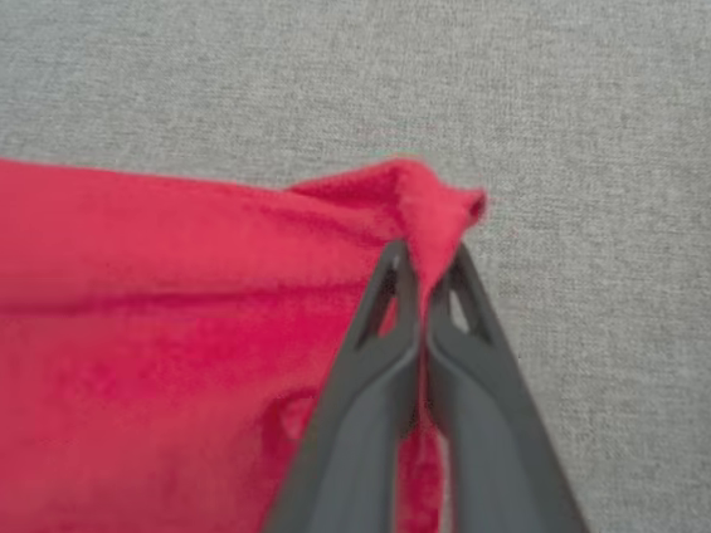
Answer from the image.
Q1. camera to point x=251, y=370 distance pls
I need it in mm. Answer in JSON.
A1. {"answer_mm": 138}

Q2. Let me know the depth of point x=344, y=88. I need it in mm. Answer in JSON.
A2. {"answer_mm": 193}

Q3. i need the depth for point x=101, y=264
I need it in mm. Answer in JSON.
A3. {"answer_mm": 149}

